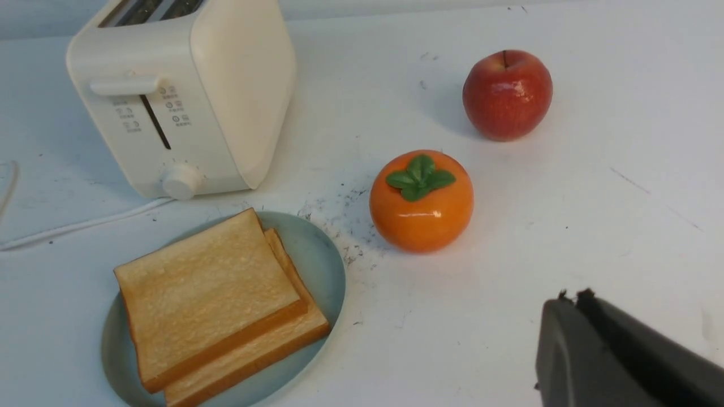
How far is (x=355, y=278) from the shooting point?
15.98 inches

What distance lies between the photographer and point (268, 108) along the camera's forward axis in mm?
496

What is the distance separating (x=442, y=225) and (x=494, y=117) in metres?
0.143

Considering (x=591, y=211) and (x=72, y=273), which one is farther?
(x=72, y=273)

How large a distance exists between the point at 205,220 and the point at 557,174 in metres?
0.326

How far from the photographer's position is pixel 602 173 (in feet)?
1.463

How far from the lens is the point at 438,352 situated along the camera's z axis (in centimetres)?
34.9

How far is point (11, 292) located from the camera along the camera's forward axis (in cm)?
45.9

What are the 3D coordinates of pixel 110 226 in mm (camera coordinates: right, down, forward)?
(-256, 14, 503)

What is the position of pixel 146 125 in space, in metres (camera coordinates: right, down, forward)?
(-0.187, -0.072, 0.427)

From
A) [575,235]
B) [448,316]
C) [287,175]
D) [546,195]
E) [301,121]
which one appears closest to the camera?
[448,316]

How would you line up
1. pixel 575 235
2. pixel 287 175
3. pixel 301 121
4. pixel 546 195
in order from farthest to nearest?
pixel 301 121 > pixel 287 175 > pixel 546 195 > pixel 575 235

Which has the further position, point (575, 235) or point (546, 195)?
point (546, 195)

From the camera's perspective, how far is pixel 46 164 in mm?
605

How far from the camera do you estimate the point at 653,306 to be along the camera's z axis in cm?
34.7

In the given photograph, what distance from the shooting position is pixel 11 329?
1.402ft

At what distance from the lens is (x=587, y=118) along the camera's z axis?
503 mm

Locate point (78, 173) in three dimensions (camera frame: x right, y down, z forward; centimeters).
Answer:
(-33.0, -4.4, 57.9)

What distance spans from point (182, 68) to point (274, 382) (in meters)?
0.242

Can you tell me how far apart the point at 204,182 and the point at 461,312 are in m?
0.257

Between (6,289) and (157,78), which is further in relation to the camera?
(6,289)

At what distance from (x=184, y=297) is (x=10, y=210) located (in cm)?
31.1

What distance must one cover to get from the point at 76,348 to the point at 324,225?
0.714 feet
